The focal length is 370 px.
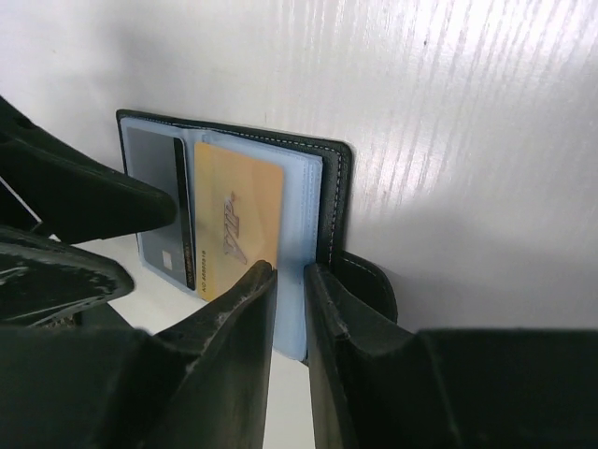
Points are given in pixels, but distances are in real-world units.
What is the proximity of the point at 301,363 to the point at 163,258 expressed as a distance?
0.10 metres

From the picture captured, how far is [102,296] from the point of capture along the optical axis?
0.14 m

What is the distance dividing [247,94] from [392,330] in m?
0.12

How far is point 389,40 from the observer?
0.375 ft

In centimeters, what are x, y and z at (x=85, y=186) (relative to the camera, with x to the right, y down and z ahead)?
(-9.9, -1.6, 17.0)

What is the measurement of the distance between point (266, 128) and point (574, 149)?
0.11m

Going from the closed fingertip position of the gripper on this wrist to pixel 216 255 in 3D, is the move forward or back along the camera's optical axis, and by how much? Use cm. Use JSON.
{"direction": "forward", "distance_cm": 3.6}

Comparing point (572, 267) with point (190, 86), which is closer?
point (572, 267)

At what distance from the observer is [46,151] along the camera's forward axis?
166 millimetres

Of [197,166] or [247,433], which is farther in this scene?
[197,166]

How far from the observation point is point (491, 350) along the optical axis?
0.104 feet

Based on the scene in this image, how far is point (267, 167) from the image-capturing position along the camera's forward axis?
14.9 centimetres

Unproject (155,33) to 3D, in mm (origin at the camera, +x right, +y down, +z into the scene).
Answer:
(-73, -97, 188)

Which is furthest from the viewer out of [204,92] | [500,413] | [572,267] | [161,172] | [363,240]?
[161,172]

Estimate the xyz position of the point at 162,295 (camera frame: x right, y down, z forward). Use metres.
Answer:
(-0.097, 0.053, 0.262)

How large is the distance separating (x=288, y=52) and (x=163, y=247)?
135 millimetres

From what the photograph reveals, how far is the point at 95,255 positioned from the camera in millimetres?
139

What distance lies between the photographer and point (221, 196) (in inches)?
6.74

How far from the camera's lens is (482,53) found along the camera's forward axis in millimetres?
100

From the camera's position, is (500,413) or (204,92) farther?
(204,92)

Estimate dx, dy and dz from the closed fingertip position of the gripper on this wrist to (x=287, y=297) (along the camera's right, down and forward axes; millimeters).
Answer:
(-2, 15, 12)

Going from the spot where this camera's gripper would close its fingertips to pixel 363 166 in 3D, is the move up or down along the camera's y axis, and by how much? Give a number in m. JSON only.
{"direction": "up", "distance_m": 0.039}

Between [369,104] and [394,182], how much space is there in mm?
28

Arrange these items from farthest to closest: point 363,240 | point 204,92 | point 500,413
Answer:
point 204,92 → point 363,240 → point 500,413

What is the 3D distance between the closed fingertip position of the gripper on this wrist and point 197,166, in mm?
70

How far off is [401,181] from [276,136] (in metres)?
0.06

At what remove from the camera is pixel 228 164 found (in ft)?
0.54
